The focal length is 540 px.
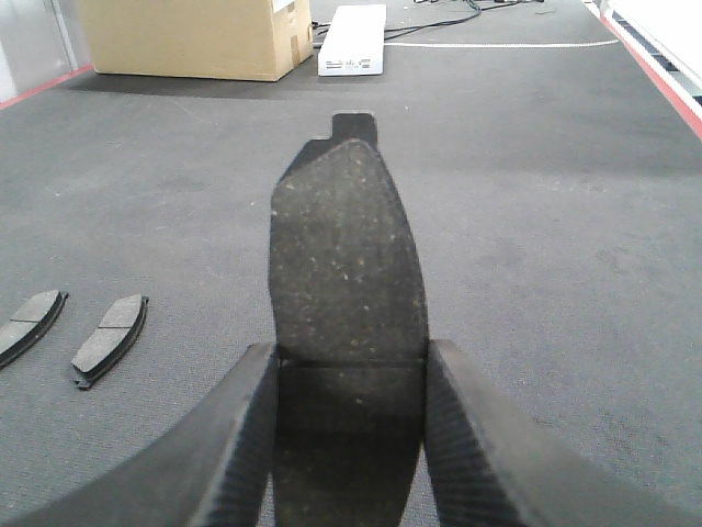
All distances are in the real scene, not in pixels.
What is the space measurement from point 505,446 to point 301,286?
0.068 m

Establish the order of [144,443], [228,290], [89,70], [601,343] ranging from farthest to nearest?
1. [89,70]
2. [228,290]
3. [601,343]
4. [144,443]

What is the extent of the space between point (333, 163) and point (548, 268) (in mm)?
482

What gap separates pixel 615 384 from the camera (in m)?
0.430

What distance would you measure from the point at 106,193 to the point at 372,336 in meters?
0.713

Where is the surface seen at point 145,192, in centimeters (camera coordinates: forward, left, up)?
(75.0, 28.1, 7.3)

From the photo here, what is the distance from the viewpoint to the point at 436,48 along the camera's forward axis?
4.513 feet

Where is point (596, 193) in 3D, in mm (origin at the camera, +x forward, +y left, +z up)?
(695, -316, 66)

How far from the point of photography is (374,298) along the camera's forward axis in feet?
0.436

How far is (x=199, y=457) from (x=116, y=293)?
53.4cm

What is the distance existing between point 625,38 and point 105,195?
1.265 m

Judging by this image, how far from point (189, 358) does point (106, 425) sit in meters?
0.082

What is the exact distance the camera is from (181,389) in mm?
447

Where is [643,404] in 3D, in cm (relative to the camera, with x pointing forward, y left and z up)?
(41.3, -22.3, -12.0)

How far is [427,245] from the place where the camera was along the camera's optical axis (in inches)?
24.04

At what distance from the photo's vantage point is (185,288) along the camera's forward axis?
561 mm

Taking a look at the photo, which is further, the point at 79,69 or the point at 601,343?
the point at 79,69

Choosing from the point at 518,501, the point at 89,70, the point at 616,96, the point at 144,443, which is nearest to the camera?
the point at 518,501

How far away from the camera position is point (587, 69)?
115.9cm

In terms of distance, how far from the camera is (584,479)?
0.225 feet

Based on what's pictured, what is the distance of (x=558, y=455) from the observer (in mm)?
76

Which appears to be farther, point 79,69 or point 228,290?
point 79,69

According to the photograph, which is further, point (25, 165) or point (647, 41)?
point (647, 41)
